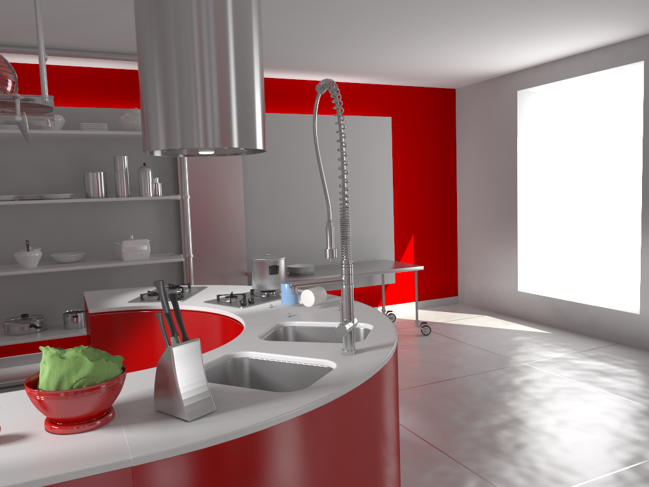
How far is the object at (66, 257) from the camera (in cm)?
455.4
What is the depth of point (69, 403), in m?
1.315
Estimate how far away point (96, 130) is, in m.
4.471
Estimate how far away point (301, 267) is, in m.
5.184
